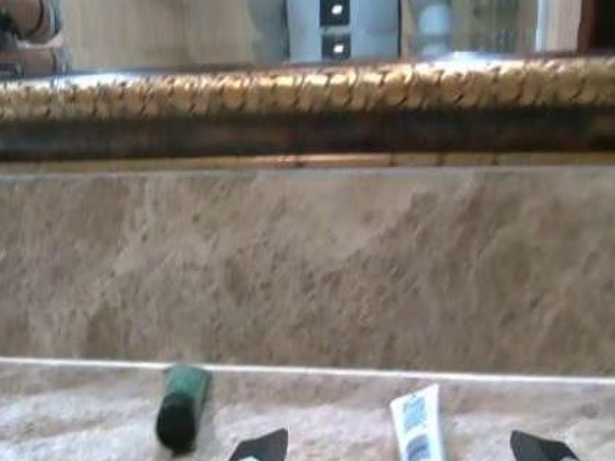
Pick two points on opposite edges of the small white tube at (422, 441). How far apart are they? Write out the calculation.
Real size ≈ 2.8 cm
Opposite edges: (397, 444), (443, 439)
Size in pixels = √((443 − 397)² + (444 − 439)²) = 46 px
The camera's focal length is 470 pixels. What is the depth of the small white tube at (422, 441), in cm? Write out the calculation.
Depth = focal length × real size / size in pixels = 470 × 2.8 / 46 = 28.6 cm
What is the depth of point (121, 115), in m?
0.355
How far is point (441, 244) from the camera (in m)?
0.357
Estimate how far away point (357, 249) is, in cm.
36.5
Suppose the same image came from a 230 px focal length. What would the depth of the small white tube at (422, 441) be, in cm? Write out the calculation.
Depth = focal length × real size / size in pixels = 230 × 2.8 / 46 = 14.0 cm
